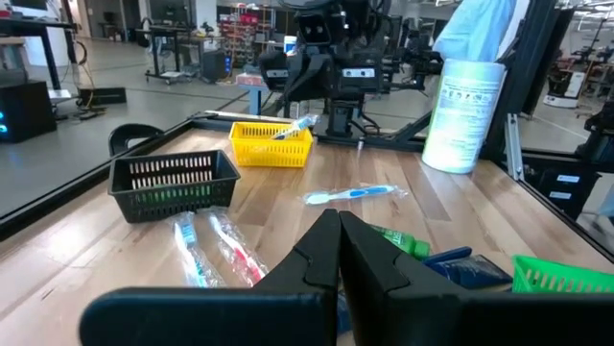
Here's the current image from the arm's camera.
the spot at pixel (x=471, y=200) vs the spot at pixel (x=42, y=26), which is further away the spot at pixel (x=42, y=26)
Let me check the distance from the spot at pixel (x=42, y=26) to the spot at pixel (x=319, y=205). 440.1cm
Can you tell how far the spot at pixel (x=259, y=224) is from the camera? 41.4cm
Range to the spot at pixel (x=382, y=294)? 6.0cm
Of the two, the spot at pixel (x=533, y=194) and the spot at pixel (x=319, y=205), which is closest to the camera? the spot at pixel (x=319, y=205)
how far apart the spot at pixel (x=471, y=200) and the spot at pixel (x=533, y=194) 14.1cm
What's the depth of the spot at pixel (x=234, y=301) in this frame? 3.5cm
